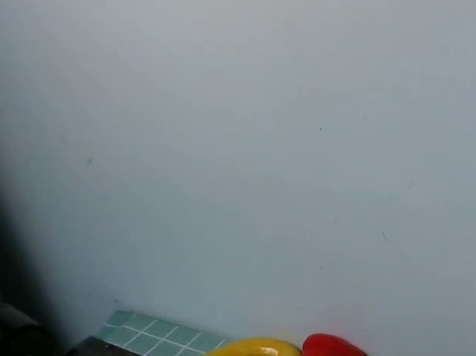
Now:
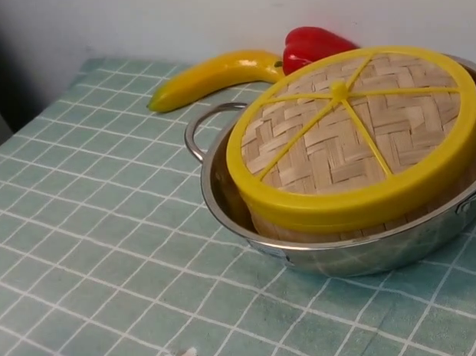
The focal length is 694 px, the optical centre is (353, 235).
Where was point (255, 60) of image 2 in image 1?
[274, 348]
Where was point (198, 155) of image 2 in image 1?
out of view
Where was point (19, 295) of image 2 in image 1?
out of view
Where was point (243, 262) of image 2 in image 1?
out of view
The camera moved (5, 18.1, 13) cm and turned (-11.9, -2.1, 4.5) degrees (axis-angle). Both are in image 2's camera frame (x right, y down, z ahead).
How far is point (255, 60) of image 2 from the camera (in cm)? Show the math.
Match in image 1: (274, 348)
Lens distortion: small
With the camera's turn undone = (274, 348) rotated by (11.9, 2.1, -4.5) degrees = (304, 208)
Disparity in y = 208 − 60 = 148 px
Pixels from centre = 208 − 235 = -27 px
Depth = (focal length × move down − pixels from centre × move ahead) / disparity = (694 × 18.1 − (-27) × 13) / 148 = (12561.4 − (-351)) / 148 = 12912.4 / 148 = 87.2 cm
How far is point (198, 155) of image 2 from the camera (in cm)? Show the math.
Match in image 1: out of view, so can't triangulate
Depth ≈ 66.3 cm
